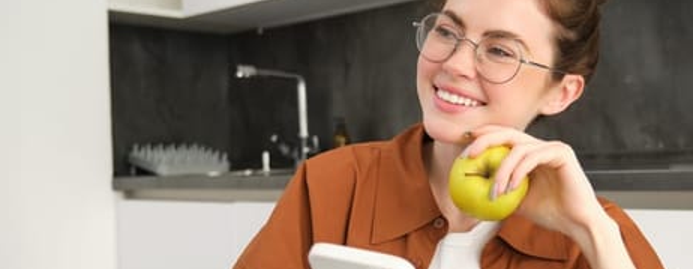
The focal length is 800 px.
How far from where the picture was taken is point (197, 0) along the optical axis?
9.44ft

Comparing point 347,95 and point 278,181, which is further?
point 347,95

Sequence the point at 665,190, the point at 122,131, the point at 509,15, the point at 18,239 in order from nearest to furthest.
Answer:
the point at 509,15, the point at 665,190, the point at 18,239, the point at 122,131

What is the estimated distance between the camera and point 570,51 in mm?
1072

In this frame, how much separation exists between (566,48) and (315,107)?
6.66ft

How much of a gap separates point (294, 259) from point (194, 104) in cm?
223

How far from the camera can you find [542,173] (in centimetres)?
97

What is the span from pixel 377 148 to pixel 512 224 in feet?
0.83

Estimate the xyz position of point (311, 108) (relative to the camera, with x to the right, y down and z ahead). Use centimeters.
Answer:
(-13, -10, 306)

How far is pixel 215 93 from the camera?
3.30m

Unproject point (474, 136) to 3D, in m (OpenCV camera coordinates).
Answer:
(0.17, 0.00, 1.01)

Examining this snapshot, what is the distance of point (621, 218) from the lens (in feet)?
3.43

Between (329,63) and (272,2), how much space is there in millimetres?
386

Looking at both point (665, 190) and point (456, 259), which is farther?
point (665, 190)

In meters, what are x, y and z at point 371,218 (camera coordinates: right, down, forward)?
(0.03, 0.11, 1.09)

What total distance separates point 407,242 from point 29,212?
5.95 ft

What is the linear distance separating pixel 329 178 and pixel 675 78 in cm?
134

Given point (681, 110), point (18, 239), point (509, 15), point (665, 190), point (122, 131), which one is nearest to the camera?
point (509, 15)

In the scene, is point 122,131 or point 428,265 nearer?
point 428,265

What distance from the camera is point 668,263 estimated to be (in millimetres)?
1527

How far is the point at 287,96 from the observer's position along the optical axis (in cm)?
314

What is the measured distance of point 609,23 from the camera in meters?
2.23

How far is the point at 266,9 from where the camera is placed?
2853mm
